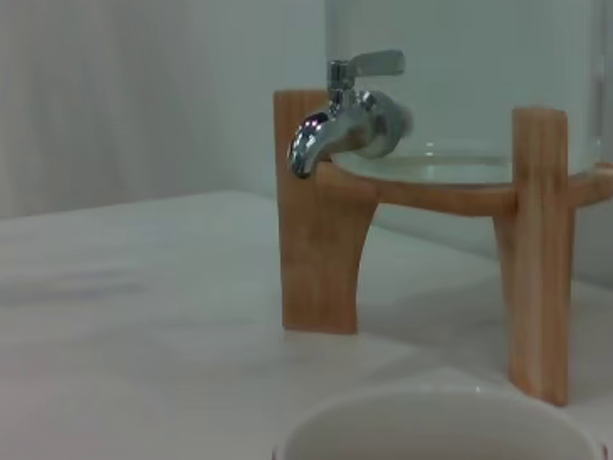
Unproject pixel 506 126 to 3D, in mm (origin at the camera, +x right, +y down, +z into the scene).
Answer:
(98, -51, 492)

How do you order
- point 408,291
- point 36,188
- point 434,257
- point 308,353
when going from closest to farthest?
point 308,353, point 408,291, point 434,257, point 36,188

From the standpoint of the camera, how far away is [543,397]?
1.620ft

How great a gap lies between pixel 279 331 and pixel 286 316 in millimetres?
10

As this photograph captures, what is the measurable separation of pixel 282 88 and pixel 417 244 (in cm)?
22.6

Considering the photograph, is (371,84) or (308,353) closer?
(371,84)

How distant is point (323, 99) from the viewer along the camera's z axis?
584 mm

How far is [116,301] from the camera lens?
0.680 meters

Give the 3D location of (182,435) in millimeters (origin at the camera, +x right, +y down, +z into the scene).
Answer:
(-56, 93, 475)

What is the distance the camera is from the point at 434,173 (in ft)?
1.667

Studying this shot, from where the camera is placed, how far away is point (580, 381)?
0.526m

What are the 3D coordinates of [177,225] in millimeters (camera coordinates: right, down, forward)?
(-111, -4, 896)

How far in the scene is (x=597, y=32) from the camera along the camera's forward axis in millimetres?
503

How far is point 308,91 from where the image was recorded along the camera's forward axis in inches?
23.12

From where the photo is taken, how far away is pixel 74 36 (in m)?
1.315

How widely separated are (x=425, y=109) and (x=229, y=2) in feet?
1.813

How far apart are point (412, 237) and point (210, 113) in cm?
32.2

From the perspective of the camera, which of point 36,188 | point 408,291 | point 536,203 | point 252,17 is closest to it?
point 536,203

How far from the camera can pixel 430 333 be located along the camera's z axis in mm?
610

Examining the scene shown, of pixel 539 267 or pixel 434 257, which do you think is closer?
pixel 539 267

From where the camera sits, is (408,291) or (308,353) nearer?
(308,353)

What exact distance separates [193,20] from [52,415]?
647 millimetres

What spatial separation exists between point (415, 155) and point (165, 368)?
7.03 inches
